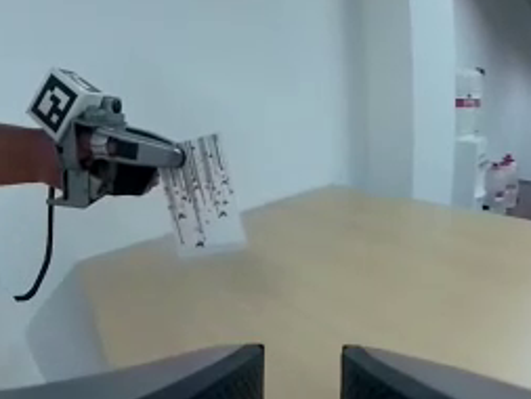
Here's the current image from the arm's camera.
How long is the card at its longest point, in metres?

It measures roughly 0.125 m.

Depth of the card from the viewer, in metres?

About 0.350 m.

